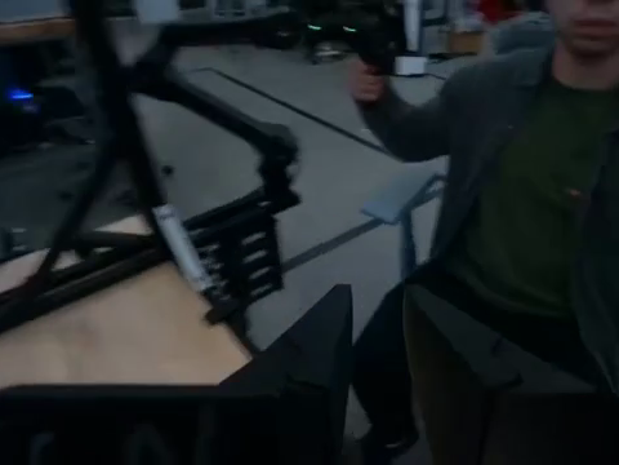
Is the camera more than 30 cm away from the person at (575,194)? yes
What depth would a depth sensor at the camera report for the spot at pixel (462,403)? 6.7 cm
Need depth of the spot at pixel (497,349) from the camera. 6.7 cm
